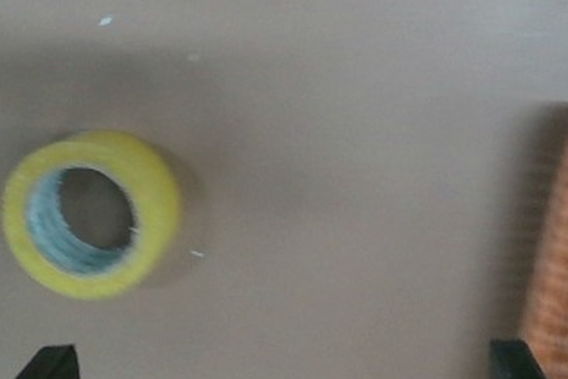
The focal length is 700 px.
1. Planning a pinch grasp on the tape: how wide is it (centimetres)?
approximately 11.8 centimetres
